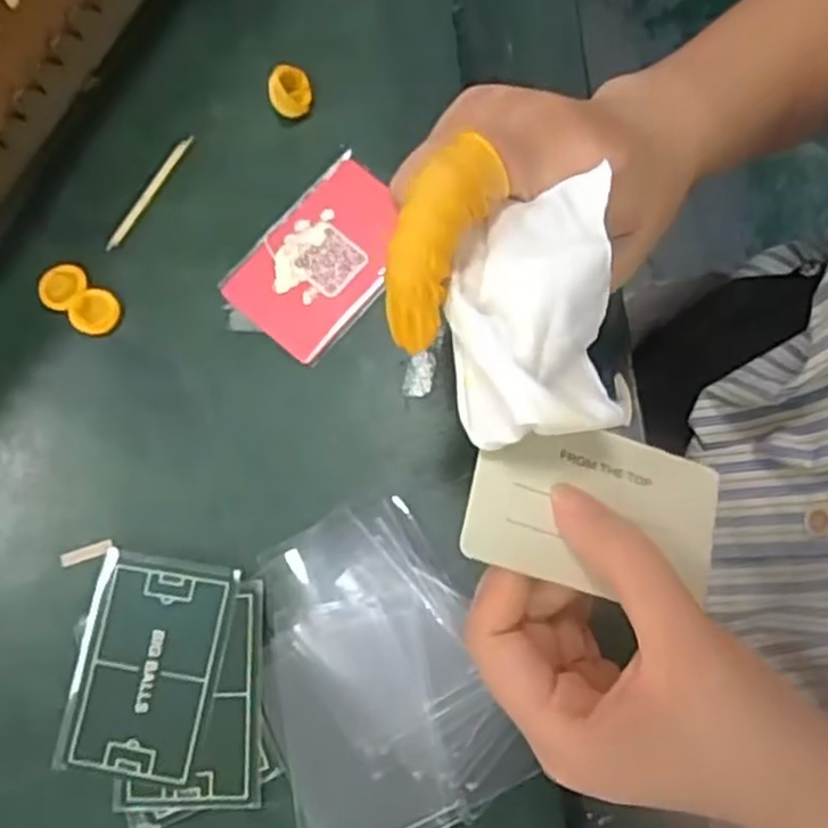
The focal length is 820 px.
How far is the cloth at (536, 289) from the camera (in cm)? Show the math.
Edge pixels: (565, 179), (583, 433)
Actual size ≈ 7.4 cm
Size in the image = sqrt((583 - 565)^2 + (433 - 179)^2) = 255 px
Depth = focal length * actual size / size in the image = 820 * 7.4 / 255 = 23.8 cm
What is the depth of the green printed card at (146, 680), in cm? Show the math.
Edge pixels: (173, 559), (118, 778)
Actual size ≈ 9.1 cm
Size in the image = sqrt((173 - 118)^2 + (778 - 559)^2) = 226 px
Depth = focal length * actual size / size in the image = 820 * 9.1 / 226 = 33.0 cm
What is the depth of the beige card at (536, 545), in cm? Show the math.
Edge pixels: (470, 488), (713, 541)
Actual size ≈ 7.8 cm
Size in the image = sqrt((713 - 470)^2 + (541 - 488)^2) = 249 px
Depth = focal length * actual size / size in the image = 820 * 7.8 / 249 = 25.7 cm
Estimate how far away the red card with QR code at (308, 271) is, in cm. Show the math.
Edge pixels: (386, 187), (252, 328)
Actual size ≈ 8.7 cm
Size in the image = sqrt((386 - 252)^2 + (328 - 187)^2) = 195 px
Depth = focal length * actual size / size in the image = 820 * 8.7 / 195 = 36.6 cm
